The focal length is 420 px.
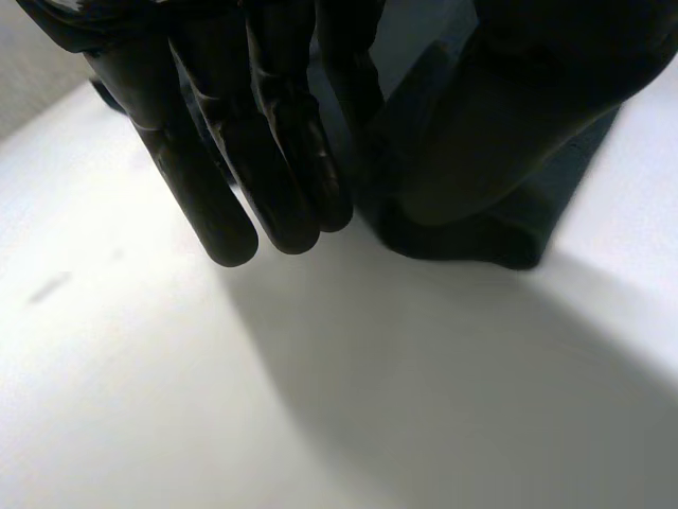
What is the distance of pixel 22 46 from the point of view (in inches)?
23.86

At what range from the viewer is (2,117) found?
2.076ft

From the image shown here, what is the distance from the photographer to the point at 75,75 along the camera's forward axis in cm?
65.1

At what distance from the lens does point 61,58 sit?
0.634 m
